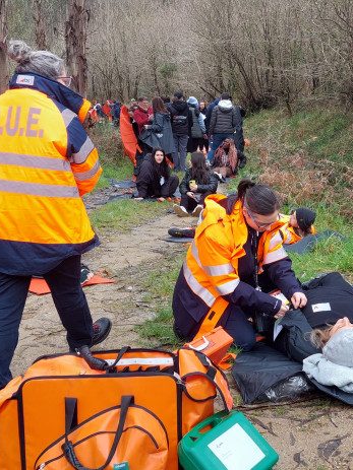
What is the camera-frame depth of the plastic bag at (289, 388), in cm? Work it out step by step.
Opposite edges: (267, 401), (309, 381)
Real size across the view ≈ 25.5 cm
Size in the image = √((309 − 267)² + (401 − 381)²) = 47 px
Focal length ≈ 560 px
Distance from the camera = focal length × real size ÷ size in the image = 560 × 25.5 ÷ 47 = 303.8 cm
